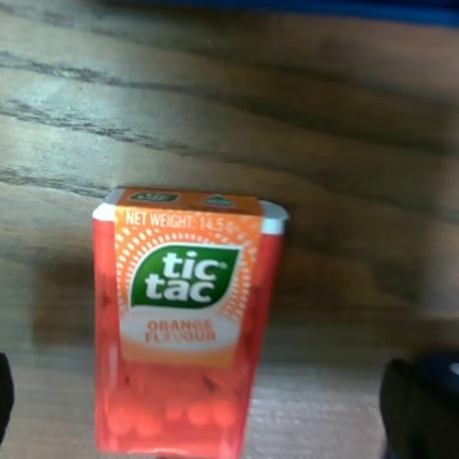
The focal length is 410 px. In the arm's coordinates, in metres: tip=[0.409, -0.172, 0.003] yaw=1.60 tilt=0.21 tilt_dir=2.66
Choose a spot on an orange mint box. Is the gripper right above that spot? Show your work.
Orange mint box: at (185, 324)
Spot straight below the gripper: (188, 383)
Gap right in the picture ~ 0.000 m
Gap up in the picture ~ 0.019 m
Picture right, in the arm's axes = (cos(yaw), sin(yaw)) = (cos(1.60), sin(1.60)) = (-0.029, 1.000)
Picture up, in the arm's axes = (-sin(yaw), cos(yaw)) = (-1.000, -0.029)
Move = gap right * picture right + gap up * picture up = 0.000 * (-0.029, 1.000) + 0.019 * (-1.000, -0.029) = (-0.019, -0.001) m
Target = tip + move = (0.409, -0.172) + (-0.019, -0.001) = (0.390, -0.173) m
Length of the move = sqrt((-0.019)**2 + (-0.001)**2) = 0.019 m
Lined up (within 0.02 m)? 0.019 < 0.02, so yes
